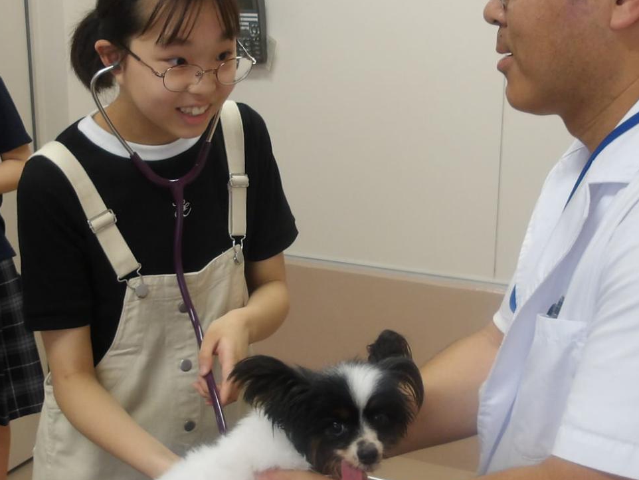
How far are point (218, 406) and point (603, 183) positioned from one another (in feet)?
1.99

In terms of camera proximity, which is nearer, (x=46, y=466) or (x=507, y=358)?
(x=507, y=358)

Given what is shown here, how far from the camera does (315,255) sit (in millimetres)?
3344

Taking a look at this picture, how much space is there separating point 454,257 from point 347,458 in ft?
6.71

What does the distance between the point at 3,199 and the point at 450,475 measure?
68.4 inches

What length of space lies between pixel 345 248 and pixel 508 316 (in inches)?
77.8

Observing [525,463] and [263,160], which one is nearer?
[525,463]

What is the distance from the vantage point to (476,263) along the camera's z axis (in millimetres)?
3067

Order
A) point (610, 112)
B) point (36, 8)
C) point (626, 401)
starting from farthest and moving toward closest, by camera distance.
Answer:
point (36, 8) → point (610, 112) → point (626, 401)

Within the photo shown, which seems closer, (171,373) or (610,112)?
(610,112)

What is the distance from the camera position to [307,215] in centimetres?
332

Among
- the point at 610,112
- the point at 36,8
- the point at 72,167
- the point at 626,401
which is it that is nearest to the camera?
the point at 626,401

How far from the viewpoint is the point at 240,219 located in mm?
1523

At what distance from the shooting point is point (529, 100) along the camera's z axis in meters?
1.09

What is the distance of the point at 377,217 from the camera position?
319 cm

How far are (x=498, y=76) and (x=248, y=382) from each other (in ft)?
6.49

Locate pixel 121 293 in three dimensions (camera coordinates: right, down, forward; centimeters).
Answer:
(-30, 8, 142)

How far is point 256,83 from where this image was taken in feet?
10.8

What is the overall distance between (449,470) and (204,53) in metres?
2.27

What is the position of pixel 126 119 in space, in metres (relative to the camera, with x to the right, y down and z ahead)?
(-0.29, -0.18, 1.43)

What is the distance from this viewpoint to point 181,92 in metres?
1.33

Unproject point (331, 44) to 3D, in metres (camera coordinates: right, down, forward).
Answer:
(0.04, -0.65, 3.13)

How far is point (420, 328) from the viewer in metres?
3.16
